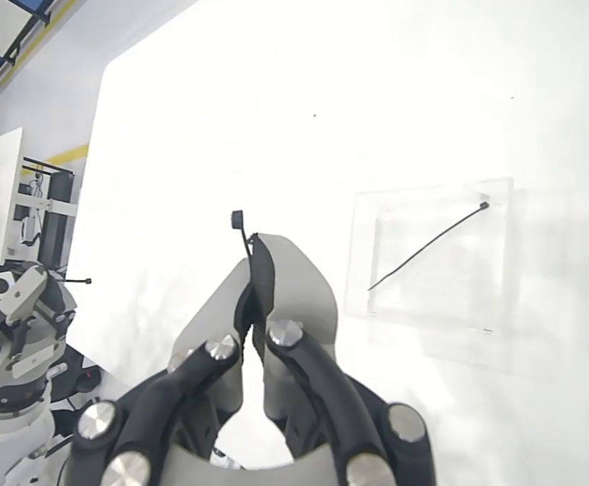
Question: checking depth order, the point at (x=507, y=243) or the point at (x=222, y=47) nearer the camera?
Answer: point at (x=507, y=243)

Question: Tell me the distance between the camera and the point at (x=89, y=136). (in centimetres) Round it. Digits only.
Answer: 218

Question: distance camera the point at (x=401, y=57)
(in centimetres) Round it. Digits only.
Answer: 29

Question: Report the depth value at the point at (x=584, y=140). (in centimetres) Round it. Digits only.
Answer: 22

Question: I'd like the distance from the camera to the point at (x=453, y=335). (in centimetres) Round it. Digits only.
Answer: 23

